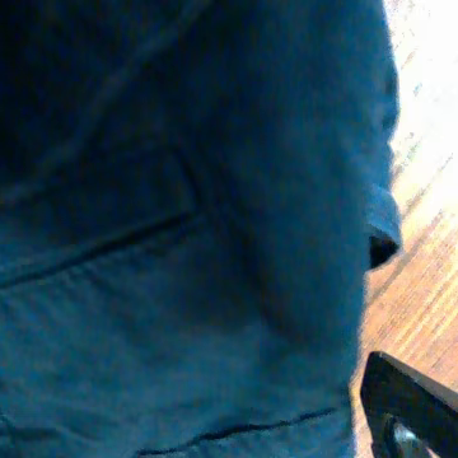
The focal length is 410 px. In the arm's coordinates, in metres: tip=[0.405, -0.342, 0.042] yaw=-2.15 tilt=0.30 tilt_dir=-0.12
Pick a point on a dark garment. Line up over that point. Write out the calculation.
Dark garment: at (83, 202)
Spot straight below the gripper: (183, 346)
Gap right in the picture ≈ -0.027 m
Gap up in the picture ≈ 0.037 m
Picture right, in the arm's axes = (cos(yaw), sin(yaw)) = (cos(-2.15), sin(-2.15)) = (-0.547, -0.837)
Picture up, in the arm's axes = (-sin(yaw), cos(yaw)) = (0.837, -0.547)
Move = gap right × picture right + gap up × picture up = -0.027 × (-0.547, -0.837) + 0.037 × (0.837, -0.547) = (0.046, 0.002) m
Target = tip + move = (0.405, -0.342) + (0.046, 0.002) = (0.451, -0.340) m
Length of the move = √(0.046² + 0.002²) = 0.046 m
Lined up already (within 0.02 m)? 0.046 ≥ 0.02, so no
